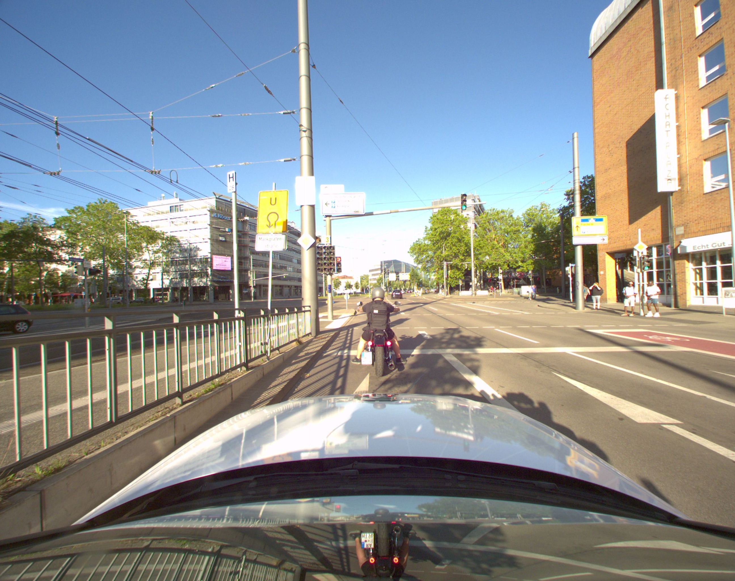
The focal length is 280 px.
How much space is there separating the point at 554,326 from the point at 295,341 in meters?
10.1

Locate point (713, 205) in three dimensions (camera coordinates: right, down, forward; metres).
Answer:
(17.48, -4.23, 14.10)

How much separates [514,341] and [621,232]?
1859 centimetres

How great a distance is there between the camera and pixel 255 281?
75.1 m

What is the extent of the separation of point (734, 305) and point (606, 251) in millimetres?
9632

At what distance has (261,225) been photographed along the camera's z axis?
5.41 m

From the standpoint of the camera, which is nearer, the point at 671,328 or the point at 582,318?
the point at 671,328

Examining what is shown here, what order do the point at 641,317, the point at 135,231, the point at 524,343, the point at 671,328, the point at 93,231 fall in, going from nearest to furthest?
the point at 524,343 < the point at 671,328 < the point at 641,317 < the point at 93,231 < the point at 135,231

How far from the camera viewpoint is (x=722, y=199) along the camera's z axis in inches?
540

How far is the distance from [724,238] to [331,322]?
772 inches

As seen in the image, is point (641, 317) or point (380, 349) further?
point (641, 317)

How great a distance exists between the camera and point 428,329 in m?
10.4

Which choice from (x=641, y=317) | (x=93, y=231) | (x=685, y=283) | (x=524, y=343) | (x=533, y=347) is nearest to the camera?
(x=533, y=347)

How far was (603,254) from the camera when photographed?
21128mm

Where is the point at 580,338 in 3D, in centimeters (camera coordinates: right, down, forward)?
(627, 148, 831)

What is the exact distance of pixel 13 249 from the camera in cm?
3839

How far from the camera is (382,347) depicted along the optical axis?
4780 millimetres

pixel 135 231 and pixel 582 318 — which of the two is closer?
pixel 582 318

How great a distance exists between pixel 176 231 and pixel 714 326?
8456 cm

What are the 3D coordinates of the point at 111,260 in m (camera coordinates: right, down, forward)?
(-50.36, -5.50, 52.97)

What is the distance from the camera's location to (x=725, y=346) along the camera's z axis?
695cm

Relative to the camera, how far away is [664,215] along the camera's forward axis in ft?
54.5

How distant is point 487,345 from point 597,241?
15.1m
